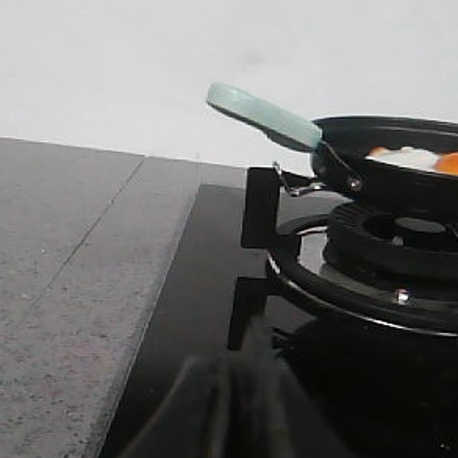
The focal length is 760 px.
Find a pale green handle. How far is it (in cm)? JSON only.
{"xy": [261, 116], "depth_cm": 36.1}
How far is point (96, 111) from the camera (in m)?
0.727
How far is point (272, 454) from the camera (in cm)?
9.0
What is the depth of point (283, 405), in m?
0.104
